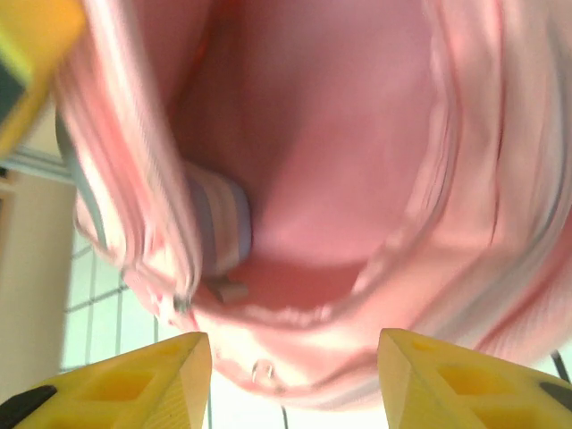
Point (106, 375) sits 2.7 inches from the camera.
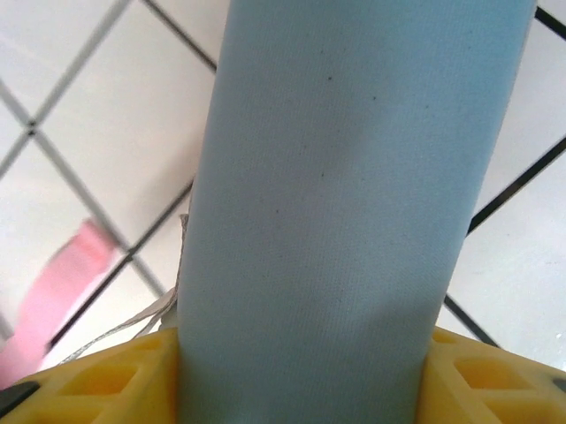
Point (424, 239) sits 2.6 inches from the camera.
